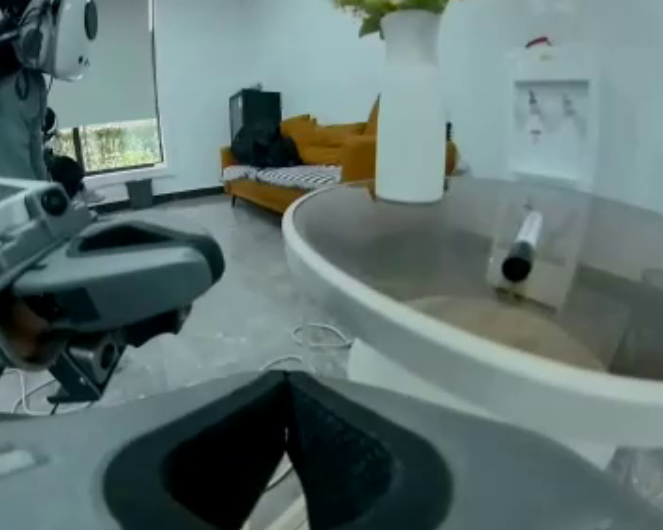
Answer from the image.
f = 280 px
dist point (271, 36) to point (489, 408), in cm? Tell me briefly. Point (271, 36) and point (489, 408) are 315.4 cm apart.
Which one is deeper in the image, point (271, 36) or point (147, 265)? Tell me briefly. Comparing how far point (147, 265) and point (271, 36) are from the camera, the farther is point (271, 36).
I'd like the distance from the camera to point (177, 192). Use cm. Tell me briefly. The estimated depth of point (177, 192) from the camera is 275.4 cm.
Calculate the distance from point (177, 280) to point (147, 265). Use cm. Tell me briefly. distance from point (177, 280) to point (147, 265) is roughly 1.5 cm
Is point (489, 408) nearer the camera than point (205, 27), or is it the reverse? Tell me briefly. In the depth comparison of point (489, 408) and point (205, 27), the closer one is point (489, 408).
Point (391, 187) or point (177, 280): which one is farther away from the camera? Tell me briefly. Of point (391, 187) and point (177, 280), the more remote from the camera is point (391, 187).
